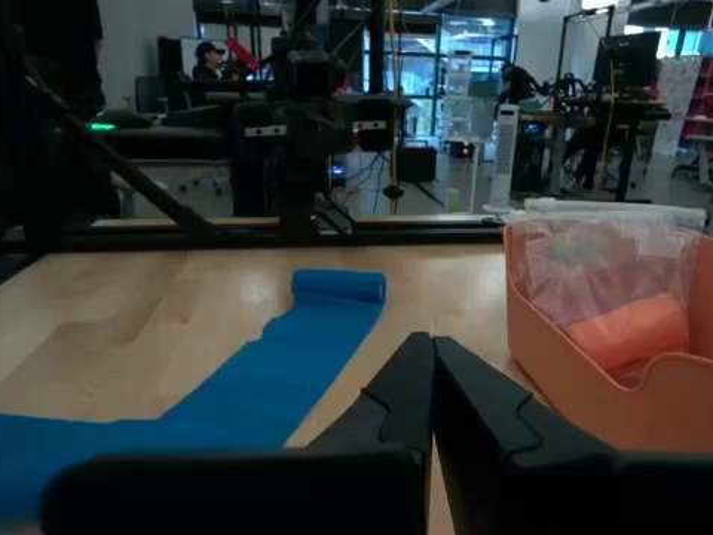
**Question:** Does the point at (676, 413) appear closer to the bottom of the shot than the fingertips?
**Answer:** yes

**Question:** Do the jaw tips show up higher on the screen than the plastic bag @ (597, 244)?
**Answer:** no

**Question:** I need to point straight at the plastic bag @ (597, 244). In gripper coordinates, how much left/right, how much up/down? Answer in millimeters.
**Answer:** right: 178 mm / down: 74 mm

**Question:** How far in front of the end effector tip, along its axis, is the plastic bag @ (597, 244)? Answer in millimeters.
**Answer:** roughly 314 mm

